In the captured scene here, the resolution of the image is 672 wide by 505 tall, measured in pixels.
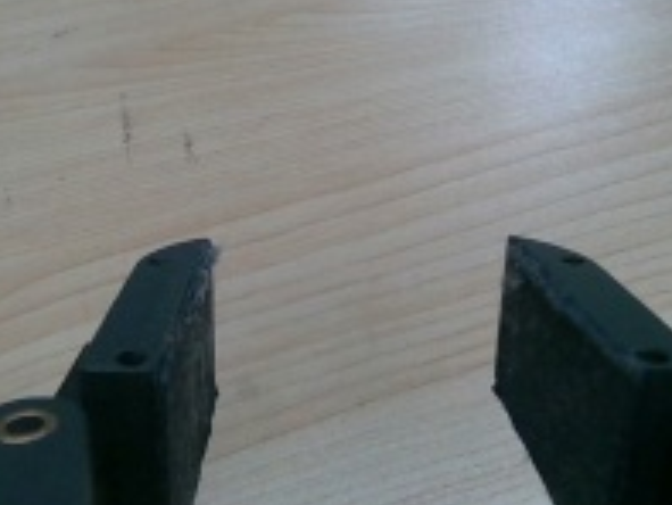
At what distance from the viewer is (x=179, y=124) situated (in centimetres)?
26.4

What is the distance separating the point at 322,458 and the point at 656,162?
142mm

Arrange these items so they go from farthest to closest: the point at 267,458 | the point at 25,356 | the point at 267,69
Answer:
the point at 267,69, the point at 25,356, the point at 267,458

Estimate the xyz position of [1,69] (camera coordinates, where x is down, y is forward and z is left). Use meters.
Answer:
(-0.075, 0.294, 0.137)

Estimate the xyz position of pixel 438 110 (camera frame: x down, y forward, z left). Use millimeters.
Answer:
(-49, 260, -35)

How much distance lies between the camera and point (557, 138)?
248 millimetres

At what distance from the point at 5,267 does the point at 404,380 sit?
127 mm

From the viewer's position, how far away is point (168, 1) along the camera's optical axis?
31.9cm

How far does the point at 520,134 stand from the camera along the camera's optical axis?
0.250 metres

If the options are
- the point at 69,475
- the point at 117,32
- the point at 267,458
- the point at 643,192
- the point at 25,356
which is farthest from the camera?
the point at 117,32

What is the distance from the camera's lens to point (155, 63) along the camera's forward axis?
0.948 feet

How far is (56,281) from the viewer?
0.715 feet

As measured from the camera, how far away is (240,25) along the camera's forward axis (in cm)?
30.3

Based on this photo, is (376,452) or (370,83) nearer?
(376,452)

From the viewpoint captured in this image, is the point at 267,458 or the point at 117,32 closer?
the point at 267,458

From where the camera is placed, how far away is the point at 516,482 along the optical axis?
17.2 centimetres

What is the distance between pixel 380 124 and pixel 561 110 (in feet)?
0.200

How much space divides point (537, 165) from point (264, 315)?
0.101 m

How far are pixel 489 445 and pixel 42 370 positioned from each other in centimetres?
11.9

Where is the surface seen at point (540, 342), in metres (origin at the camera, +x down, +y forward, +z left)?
(0.011, 0.095, -0.025)

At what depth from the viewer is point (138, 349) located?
0.076 m

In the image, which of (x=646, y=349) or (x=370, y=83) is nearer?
(x=646, y=349)

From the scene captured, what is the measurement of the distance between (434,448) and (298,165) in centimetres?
10.8
